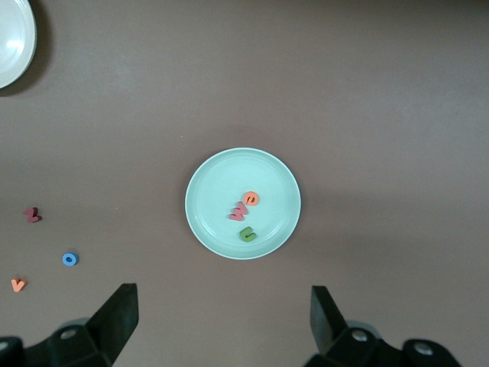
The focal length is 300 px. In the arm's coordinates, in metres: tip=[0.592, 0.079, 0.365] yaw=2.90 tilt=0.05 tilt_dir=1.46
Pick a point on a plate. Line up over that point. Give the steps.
Plate: at (238, 171)
Where the gripper would land: (236, 185)
Offset right in the image ≈ 0.004 m
Offset up in the image ≈ 0.025 m
Image right, in the arm's axes = (cos(yaw), sin(yaw)) = (cos(2.90), sin(2.90)) = (-0.971, 0.239)
Image up, in the arm's axes = (-sin(yaw), cos(yaw)) = (-0.239, -0.971)
Move = offset right × image right + offset up × image up = 0.004 × (-0.971, 0.239) + 0.025 × (-0.239, -0.971) = (-0.010, -0.023) m
Goal = tip + move = (0.592, 0.079) + (-0.010, -0.023) = (0.582, 0.056) m
Distance to move = √((-0.010)² + (-0.023)²) = 0.025 m
Lined up before moving (within 0.02 m)? 0.025 ≥ 0.02, so no
